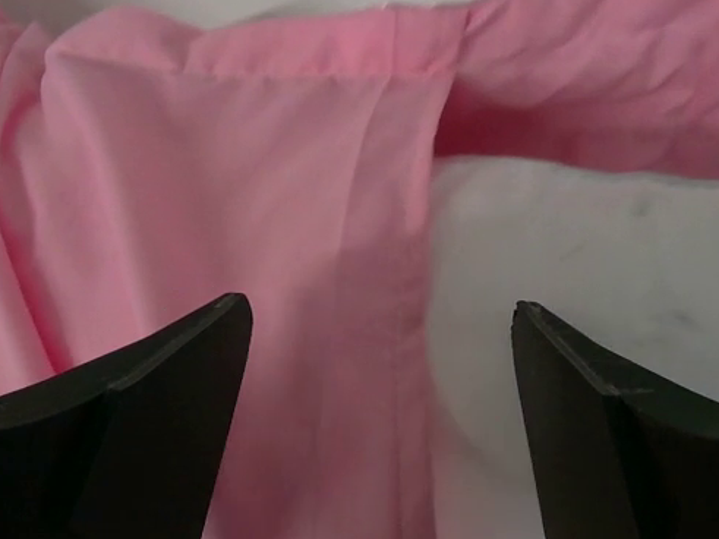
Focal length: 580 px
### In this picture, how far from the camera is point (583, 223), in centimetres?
16.1 cm.

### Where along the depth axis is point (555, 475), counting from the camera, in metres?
0.109 m.

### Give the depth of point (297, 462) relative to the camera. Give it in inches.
6.1 in.

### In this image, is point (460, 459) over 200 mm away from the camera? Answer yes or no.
No.

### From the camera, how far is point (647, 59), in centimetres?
22.6 cm.

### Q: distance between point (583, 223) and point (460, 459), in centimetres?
7.4 cm.

